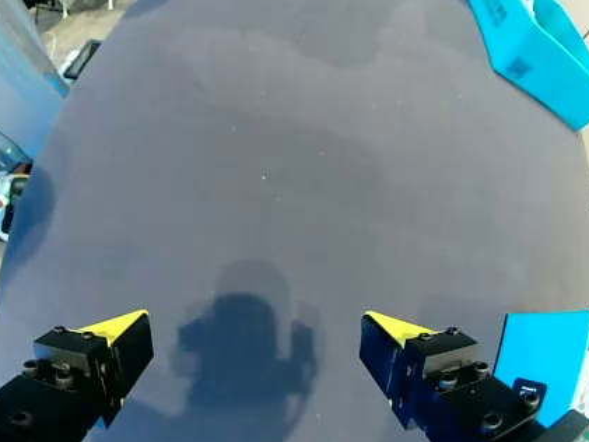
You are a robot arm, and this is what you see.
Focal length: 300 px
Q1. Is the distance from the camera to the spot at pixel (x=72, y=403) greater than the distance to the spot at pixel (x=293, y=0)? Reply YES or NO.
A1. NO

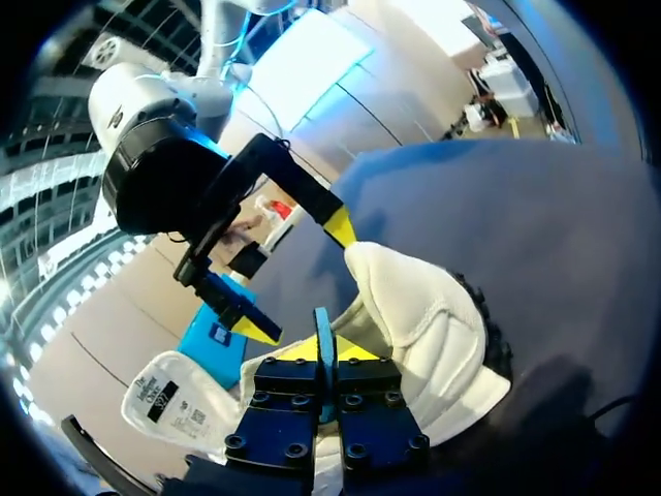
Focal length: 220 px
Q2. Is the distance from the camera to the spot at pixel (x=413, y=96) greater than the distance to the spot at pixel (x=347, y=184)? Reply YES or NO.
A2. YES

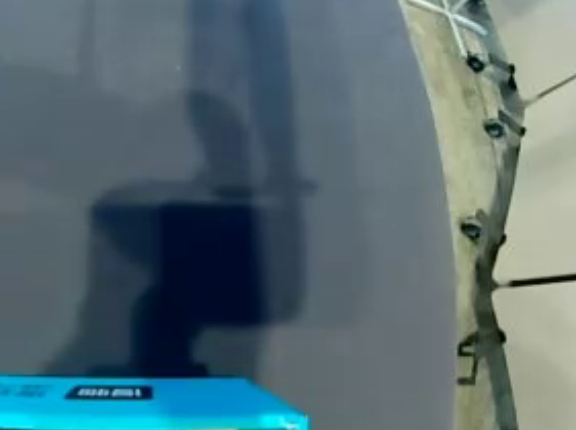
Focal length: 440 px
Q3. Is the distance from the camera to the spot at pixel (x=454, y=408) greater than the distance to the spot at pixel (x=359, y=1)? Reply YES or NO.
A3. NO

